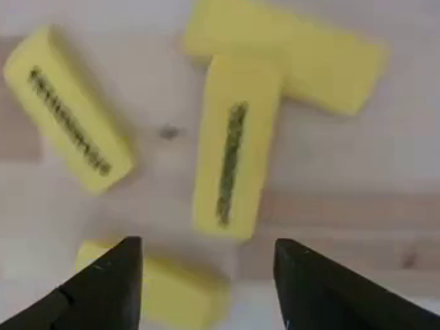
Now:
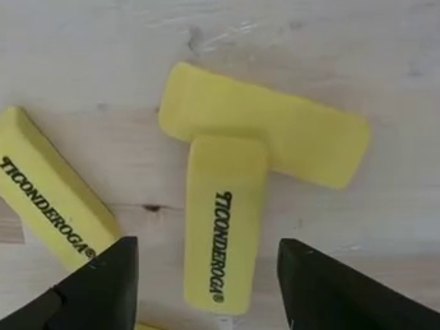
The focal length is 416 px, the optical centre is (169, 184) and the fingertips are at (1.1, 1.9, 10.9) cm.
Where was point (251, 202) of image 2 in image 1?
[262, 127]
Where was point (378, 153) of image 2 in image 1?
[389, 85]
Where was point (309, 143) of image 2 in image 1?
[323, 67]
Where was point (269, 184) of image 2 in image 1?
[282, 108]
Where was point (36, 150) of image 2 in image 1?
[63, 68]
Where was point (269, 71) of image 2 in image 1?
[291, 1]
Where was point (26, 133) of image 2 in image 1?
[56, 49]
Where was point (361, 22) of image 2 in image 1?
out of view
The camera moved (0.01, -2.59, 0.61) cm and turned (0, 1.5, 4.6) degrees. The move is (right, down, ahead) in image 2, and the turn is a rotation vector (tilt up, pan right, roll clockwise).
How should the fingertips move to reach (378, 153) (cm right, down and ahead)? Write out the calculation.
Same point in image 1: (389, 85)
Lens distortion: small
Without the rotation = (389, 85) rotated by (0, -1.5, -4.6) degrees = (367, 70)
Shift in y = 70 - 153 = -83 px
Pixels from centre = 70 - 184 = -114 px
Depth = (focal length * move down - pixels from centre * move ahead) / shift = (416 * (-2.59) - (-114) * 0.61) / (-83) = (-1077.44 - (-69.54)) / (-83) = -1007.9 / (-83) = 12.1 cm
Right of the camera = (x - centre x) * depth / focal length = (378 - 169) * 12.1 / 416 = 6.1 cm
Down from the camera = (y - centre y) * depth / focal length = (153 - 184) * 12.1 / 416 = -0.9 cm
From the fingertips = (right, down, depth) - fingertips = (6.1, -0.9, 12.1) - (1.1, 1.9, 10.9) = (5.0, -2.8, 1.2) cm
Between the fingers? no
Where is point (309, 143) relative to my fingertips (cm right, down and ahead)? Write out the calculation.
Same point in image 1: (323, 67)
Lens distortion: small
Without the rotation = (323, 67) rotated by (0, -1.5, -4.6) degrees = (301, 57)
Shift in y = 57 - 143 = -86 px
Pixels from centre = 57 - 184 = -127 px
Depth = (focal length * move down - pixels from centre * move ahead) / shift = (416 * (-2.59) - (-127) * 0.61) / (-86) = (-1077.44 - (-77.47)) / (-86) = -999.97 / (-86) = 11.6 cm
Right of the camera = (x - centre x) * depth / focal length = (309 - 169) * 11.6 / 416 = 3.9 cm
Down from the camera = (y - centre y) * depth / focal length = (143 - 184) * 11.6 / 416 = -1.1 cm
From the fingertips = (right, down, depth) - fingertips = (3.9, -1.1, 11.6) - (1.1, 1.9, 10.9) = (2.8, -3.0, 0.7) cm
Between the fingers? no
